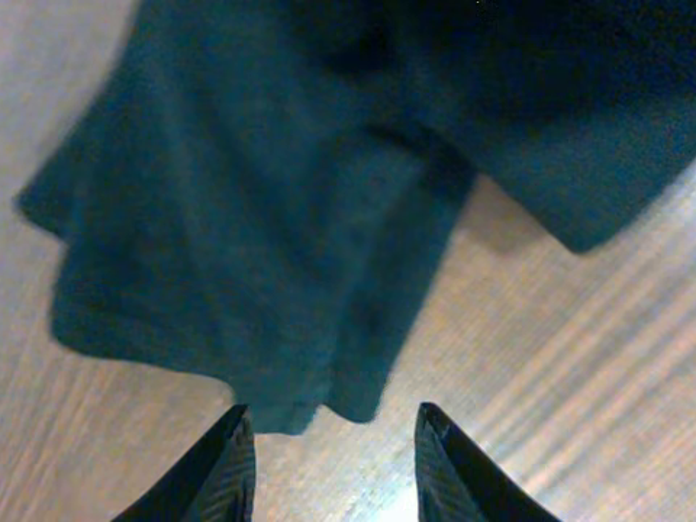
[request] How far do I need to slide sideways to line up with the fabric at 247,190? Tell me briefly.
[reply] Probably 0.030 metres to the left.
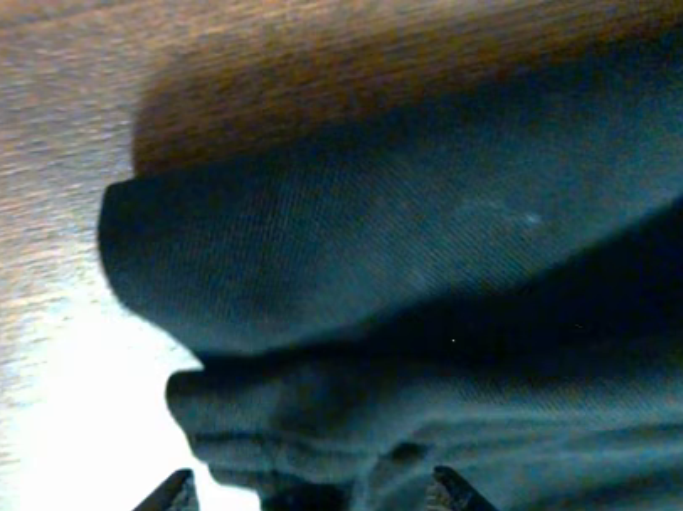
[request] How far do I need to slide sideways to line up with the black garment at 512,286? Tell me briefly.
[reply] Probably 0.038 metres to the right.
